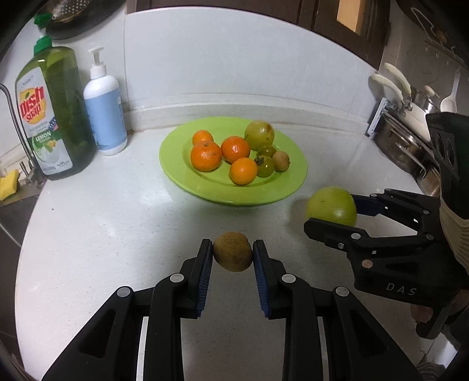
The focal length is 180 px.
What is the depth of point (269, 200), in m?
0.20
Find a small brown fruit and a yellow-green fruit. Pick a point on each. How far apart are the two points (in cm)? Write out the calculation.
Small brown fruit: at (280, 160), depth ≈ 23.2 cm
Yellow-green fruit: at (259, 134), depth ≈ 25.6 cm
Gap in the image plane ≈ 5.0 cm
Depth gap = 25.6 − 23.2 = 2.4 cm
Straight-line distance = √(gap in the image plane² + depth gap²) = √(5.0² + 2.4²) = 5.5 cm
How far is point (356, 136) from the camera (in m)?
0.46
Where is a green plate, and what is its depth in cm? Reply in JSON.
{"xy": [205, 187], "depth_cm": 20.3}
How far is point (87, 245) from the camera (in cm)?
14.7
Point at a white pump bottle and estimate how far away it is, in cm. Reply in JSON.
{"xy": [104, 114], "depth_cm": 19.5}
